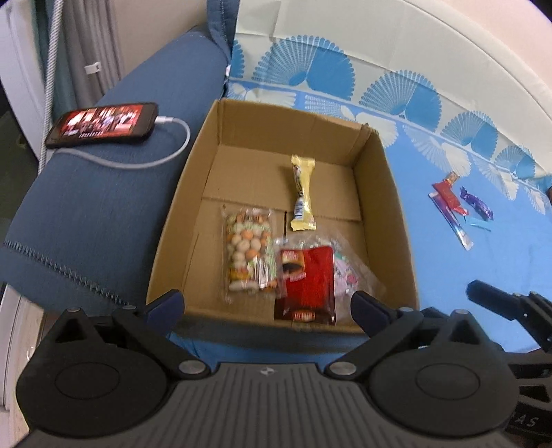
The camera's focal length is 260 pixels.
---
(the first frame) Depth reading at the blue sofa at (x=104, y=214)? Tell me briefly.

I'd say 22.3 cm.

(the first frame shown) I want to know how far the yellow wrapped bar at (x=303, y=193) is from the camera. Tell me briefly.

That's 38.0 cm.

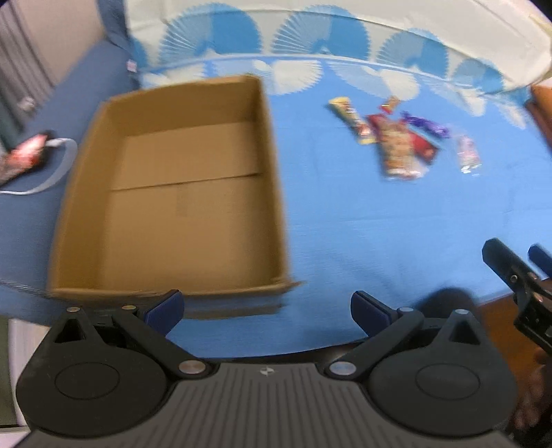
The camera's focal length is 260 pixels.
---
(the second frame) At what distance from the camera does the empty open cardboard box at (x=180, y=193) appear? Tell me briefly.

Roughly 38.1 cm from the viewpoint.

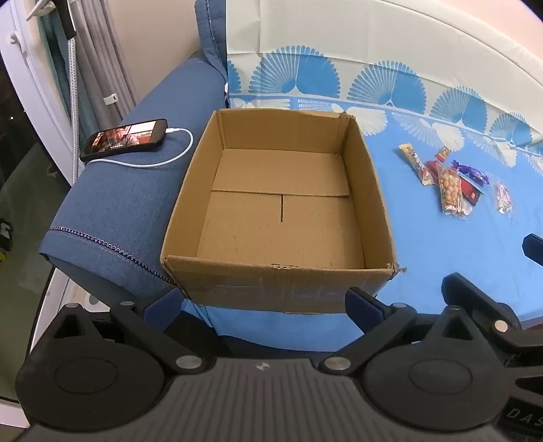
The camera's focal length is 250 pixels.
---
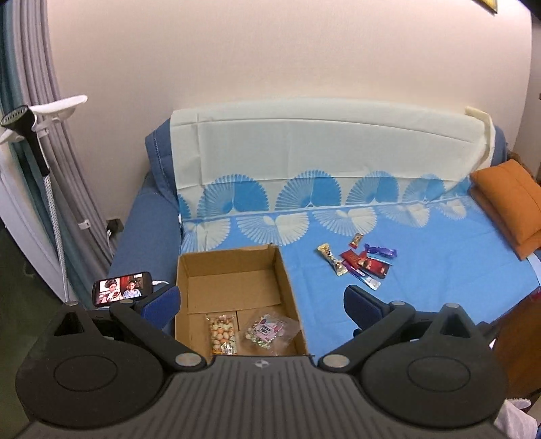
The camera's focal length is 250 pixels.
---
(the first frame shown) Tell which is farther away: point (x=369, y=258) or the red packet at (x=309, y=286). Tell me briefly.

Probably point (x=369, y=258).

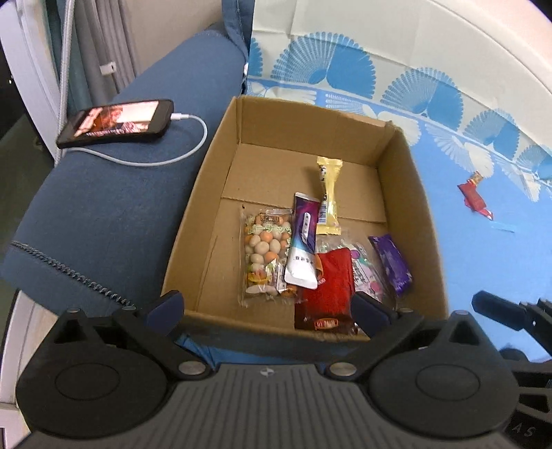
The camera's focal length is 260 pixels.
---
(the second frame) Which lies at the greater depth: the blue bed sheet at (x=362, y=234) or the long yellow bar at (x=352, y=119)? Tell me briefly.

It's the long yellow bar.

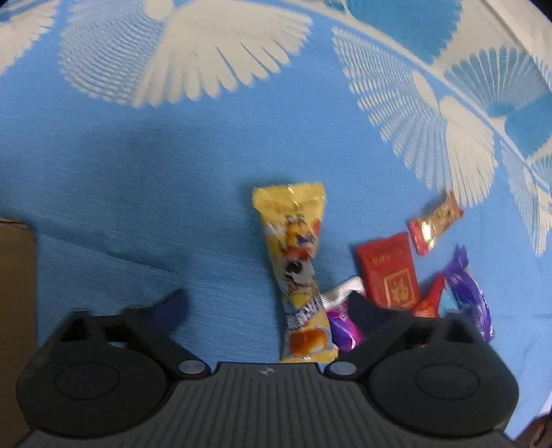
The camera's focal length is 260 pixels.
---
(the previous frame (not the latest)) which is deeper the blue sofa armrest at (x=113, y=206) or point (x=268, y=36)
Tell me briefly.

Probably point (x=268, y=36).

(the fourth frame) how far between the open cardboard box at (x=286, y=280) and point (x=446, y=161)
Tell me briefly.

Just about 98.4 cm.

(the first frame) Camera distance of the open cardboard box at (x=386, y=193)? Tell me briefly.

Estimated at 34.4 cm.

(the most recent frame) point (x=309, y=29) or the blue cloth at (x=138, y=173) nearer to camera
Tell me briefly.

The blue cloth at (x=138, y=173) is nearer the lens.

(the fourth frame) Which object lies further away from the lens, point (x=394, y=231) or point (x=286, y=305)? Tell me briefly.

Point (x=394, y=231), it's more distant.

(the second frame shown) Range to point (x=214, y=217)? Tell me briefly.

Somewhere near 36.6 cm.

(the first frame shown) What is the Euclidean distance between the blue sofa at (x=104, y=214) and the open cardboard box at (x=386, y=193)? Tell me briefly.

roughly 36.3 cm

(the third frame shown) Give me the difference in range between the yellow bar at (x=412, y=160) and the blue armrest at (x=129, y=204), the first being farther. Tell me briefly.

20.9 cm more distance.

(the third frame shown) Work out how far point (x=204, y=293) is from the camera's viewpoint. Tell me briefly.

33.2 cm or so.

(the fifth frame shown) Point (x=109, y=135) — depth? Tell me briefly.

About 24.1 cm from the camera.

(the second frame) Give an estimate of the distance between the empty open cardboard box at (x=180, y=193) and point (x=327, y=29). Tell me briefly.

Close to 55.2 cm.

